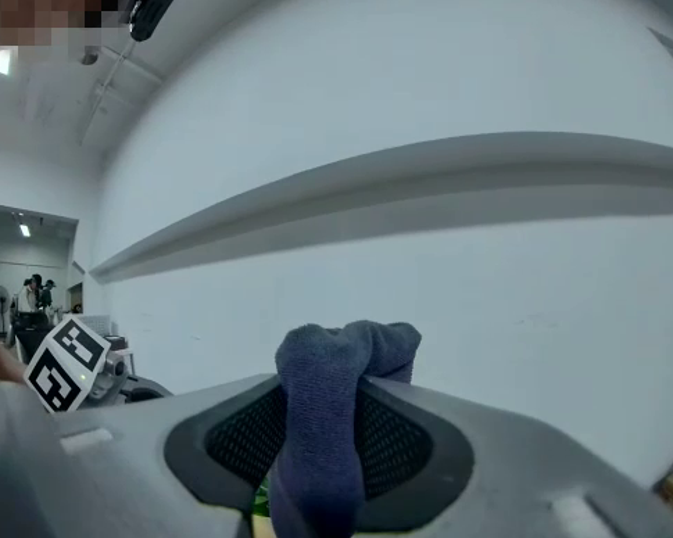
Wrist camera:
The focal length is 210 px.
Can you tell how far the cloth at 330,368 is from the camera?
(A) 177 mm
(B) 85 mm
(B) 85 mm
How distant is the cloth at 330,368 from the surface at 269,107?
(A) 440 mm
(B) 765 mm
(B) 765 mm
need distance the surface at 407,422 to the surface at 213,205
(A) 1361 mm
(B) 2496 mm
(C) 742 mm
(C) 742 mm
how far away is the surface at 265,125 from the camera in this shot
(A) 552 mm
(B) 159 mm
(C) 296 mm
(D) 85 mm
(A) 552 mm
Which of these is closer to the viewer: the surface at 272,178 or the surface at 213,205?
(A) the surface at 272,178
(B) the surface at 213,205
(A) the surface at 272,178
